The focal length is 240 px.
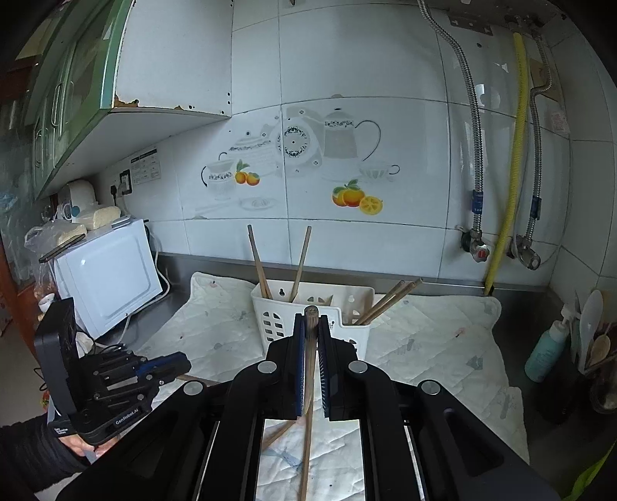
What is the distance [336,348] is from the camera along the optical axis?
0.095 meters

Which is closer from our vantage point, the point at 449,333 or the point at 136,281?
the point at 449,333

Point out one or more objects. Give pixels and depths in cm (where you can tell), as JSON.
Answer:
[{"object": "white microwave", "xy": [112, 270], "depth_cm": 47.5}, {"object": "teal bottle", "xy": [544, 355]}, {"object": "cream utensil holder", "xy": [278, 320], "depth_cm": 37.4}]

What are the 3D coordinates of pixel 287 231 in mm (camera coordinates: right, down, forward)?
(-44, -68, 521)

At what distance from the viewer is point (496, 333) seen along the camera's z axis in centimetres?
40.5

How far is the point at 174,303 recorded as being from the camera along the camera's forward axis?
2.065ft

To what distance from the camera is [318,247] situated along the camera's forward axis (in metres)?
0.514

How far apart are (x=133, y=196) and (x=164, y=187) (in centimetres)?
20.2

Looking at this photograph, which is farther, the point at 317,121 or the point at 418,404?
the point at 317,121

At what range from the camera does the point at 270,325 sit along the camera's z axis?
387 mm

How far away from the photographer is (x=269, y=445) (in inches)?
10.14

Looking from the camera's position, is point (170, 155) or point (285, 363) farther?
point (170, 155)

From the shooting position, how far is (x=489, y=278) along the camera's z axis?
39.4 centimetres

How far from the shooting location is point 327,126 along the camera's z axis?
403 millimetres

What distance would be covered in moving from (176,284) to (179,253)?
4.46 inches

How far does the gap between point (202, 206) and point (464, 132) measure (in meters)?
0.625

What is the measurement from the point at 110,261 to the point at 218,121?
0.451 metres

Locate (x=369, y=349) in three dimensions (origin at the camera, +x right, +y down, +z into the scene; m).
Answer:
(0.120, 0.169, 0.432)
